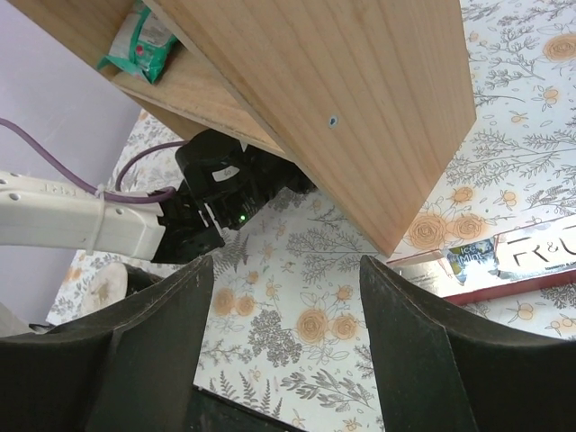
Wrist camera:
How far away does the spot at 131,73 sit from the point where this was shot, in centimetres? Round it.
42 centimetres.
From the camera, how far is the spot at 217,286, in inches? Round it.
20 inches.
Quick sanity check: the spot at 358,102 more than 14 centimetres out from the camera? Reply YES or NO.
YES.
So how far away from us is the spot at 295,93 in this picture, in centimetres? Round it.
21 centimetres.
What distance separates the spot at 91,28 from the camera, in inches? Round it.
18 inches.
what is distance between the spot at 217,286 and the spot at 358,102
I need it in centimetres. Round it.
36 centimetres.
